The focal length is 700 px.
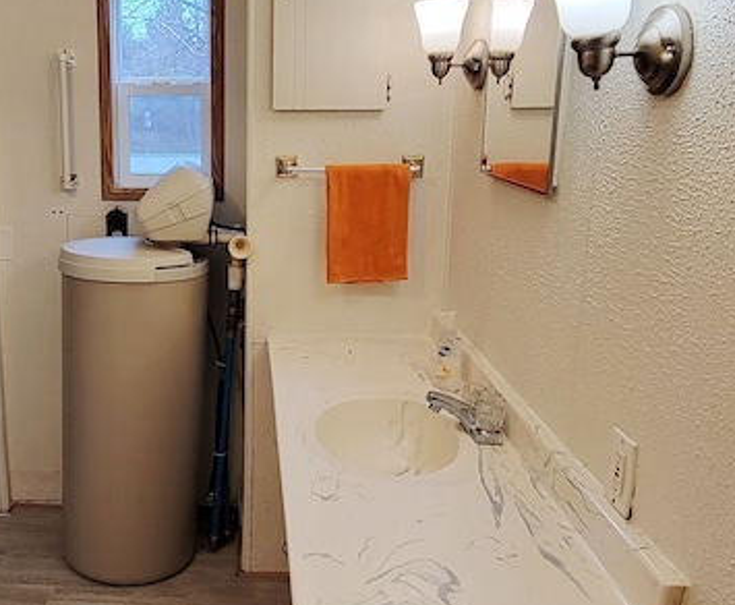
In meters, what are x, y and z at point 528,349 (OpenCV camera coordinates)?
(0.34, 0.10, 1.43)

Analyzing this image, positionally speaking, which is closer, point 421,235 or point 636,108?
point 636,108

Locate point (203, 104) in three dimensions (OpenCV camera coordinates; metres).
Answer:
(-0.55, -0.68, 2.47)

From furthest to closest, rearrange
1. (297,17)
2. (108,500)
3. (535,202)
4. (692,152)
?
1. (108,500)
2. (297,17)
3. (535,202)
4. (692,152)

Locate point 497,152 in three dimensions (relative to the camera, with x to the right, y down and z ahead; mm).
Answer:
(304, -348, 1581)

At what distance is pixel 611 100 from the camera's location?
1.05 meters

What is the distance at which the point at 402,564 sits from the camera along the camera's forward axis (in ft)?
3.50

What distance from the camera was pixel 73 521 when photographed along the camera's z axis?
7.97 ft

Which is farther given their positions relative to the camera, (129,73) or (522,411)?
(129,73)

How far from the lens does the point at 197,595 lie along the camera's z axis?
237cm

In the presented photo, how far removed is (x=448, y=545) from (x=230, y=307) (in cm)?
145

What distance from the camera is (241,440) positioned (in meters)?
2.71

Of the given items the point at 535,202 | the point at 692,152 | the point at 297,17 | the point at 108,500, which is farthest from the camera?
the point at 108,500

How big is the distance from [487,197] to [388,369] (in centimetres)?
55

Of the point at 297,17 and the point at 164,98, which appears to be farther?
the point at 164,98

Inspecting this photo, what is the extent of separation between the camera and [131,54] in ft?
8.15

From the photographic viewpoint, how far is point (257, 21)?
6.61ft

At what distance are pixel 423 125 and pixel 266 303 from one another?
716mm

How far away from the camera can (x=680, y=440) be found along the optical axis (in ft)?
2.89

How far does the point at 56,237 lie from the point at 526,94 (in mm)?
1881

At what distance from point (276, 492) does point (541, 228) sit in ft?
4.49

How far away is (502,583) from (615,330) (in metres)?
0.41

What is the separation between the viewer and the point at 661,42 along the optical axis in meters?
0.87
